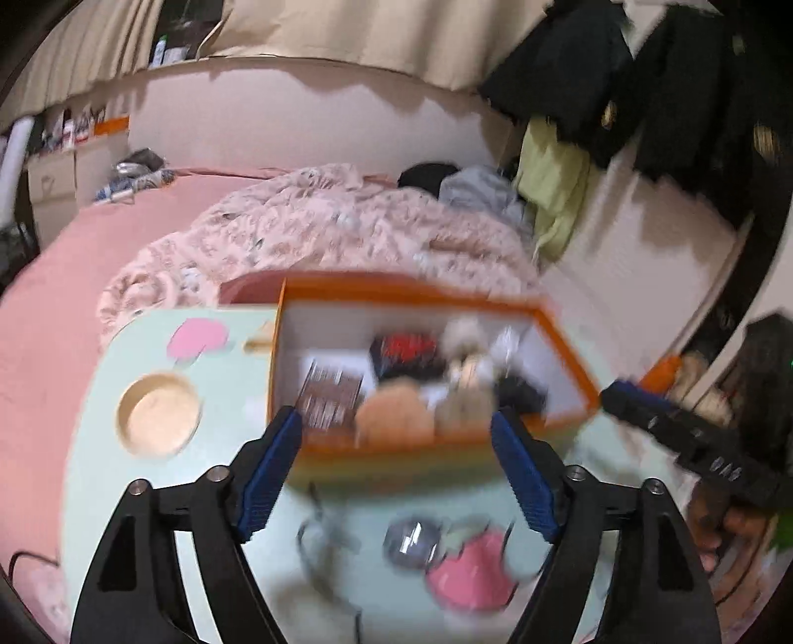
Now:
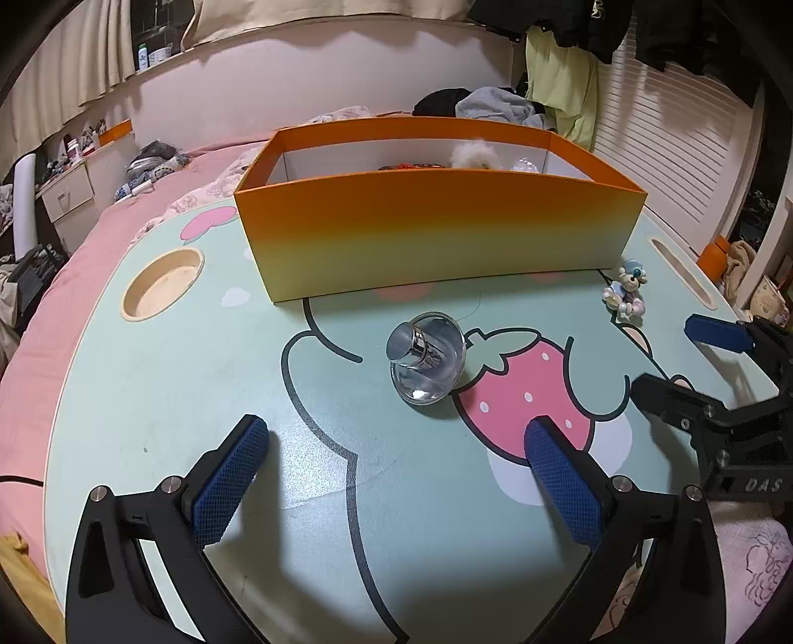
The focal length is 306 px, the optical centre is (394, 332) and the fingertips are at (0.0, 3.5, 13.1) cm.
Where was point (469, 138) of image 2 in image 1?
[463, 314]
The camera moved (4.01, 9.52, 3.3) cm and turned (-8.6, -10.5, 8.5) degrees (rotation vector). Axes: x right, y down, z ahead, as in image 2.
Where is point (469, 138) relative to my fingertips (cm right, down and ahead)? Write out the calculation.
In image 1: (463, 314)
Lens distortion: too large to triangulate
Depth ≈ 21.5 cm
Right of the camera ≈ 6.3 cm
Down from the camera ≈ -16.4 cm
Offset = (right, down, depth) − fingertips = (6.3, -16.4, 21.5) − (0.0, 3.5, 13.1) = (6.3, -19.9, 8.4) cm
Between the fingers? no
